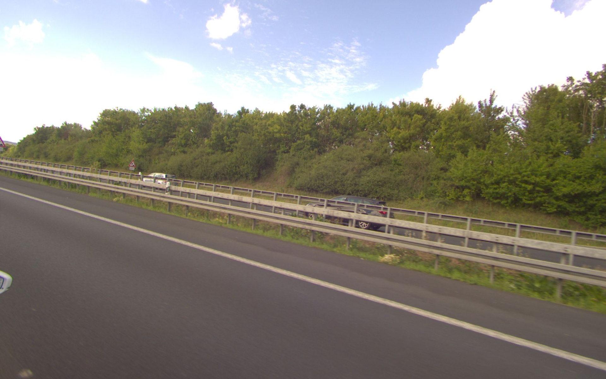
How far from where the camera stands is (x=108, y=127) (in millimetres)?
64184

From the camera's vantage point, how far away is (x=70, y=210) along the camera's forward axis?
10569 mm

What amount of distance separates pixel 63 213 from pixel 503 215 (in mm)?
28330

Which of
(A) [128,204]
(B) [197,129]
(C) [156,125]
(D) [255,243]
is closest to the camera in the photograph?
(D) [255,243]

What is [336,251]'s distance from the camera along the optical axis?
30.9 feet

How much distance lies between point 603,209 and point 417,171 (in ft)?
44.7

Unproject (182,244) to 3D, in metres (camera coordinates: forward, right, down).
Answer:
(7.37, -2.87, 1.07)

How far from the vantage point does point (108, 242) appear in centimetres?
661

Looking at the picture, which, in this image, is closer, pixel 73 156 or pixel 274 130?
pixel 274 130

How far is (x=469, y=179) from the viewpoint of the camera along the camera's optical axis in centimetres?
2694

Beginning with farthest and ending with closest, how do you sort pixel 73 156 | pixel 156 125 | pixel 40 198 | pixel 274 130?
pixel 73 156 → pixel 156 125 → pixel 274 130 → pixel 40 198

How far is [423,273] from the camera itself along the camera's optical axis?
776 centimetres

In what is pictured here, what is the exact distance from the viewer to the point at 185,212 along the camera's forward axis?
46.2 feet

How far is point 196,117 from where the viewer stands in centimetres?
5666

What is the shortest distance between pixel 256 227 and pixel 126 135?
186 ft

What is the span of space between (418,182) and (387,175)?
119 inches

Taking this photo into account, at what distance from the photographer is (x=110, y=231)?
25.5 feet

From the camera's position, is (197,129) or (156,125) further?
(156,125)

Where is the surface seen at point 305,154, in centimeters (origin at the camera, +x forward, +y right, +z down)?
(3872, 10, -524)

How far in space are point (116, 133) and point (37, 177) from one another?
43.0 m

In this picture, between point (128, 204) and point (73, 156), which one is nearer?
point (128, 204)

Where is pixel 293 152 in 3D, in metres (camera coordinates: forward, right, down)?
(38.64, -1.32, -5.42)

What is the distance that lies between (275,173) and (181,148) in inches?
748
